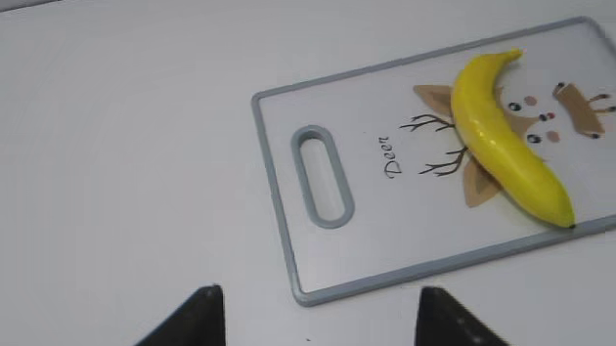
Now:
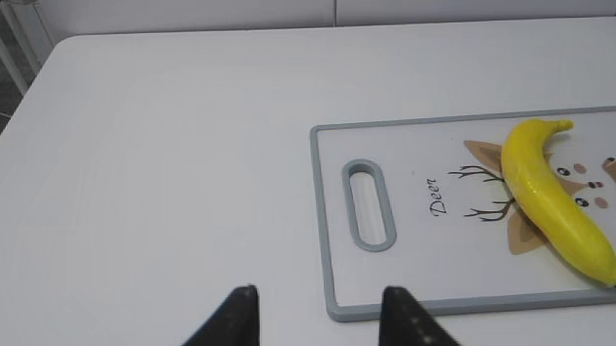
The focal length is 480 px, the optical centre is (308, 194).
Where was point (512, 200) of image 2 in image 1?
[465, 148]
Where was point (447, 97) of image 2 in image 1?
[391, 36]
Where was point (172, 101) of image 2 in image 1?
[98, 85]
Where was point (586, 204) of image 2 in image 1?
[538, 141]
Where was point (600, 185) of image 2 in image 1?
[552, 116]
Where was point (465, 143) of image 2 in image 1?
[415, 88]
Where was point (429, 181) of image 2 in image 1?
[381, 139]
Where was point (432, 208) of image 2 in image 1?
[387, 170]
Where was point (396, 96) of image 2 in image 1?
[338, 43]
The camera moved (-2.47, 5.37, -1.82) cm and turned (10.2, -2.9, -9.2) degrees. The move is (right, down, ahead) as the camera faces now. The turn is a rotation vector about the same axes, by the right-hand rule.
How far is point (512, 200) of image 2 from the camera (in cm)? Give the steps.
Same point in image 1: (465, 148)
Lens distortion: small
Corrected for the turn = (465, 148) rotated by (-10.2, 2.9, 9.2) degrees = (491, 262)
Disparity in y = 262 - 200 = 62 px
Pixels from centre = 262 - 194 = 68 px
Depth = (focal length * move down - pixels from centre * move ahead) / disparity = (480 * 5.37 - 68 * (-1.82)) / 62 = (2577.6 - (-123.76)) / 62 = 2701.36 / 62 = 43.6 cm
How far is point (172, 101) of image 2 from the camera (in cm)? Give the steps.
Same point in image 1: (98, 85)
Lens distortion: small
Corrected for the turn = (98, 85) rotated by (-10.2, 2.9, 9.2) degrees = (144, 145)
Disparity in y = 145 - 101 = 44 px
Pixels from centre = 145 - 194 = -49 px
Depth = (focal length * move down - pixels from centre * move ahead) / disparity = (480 * 5.37 - (-49) * (-1.82)) / 44 = (2577.6 - 89.18) / 44 = 2488.42 / 44 = 56.6 cm
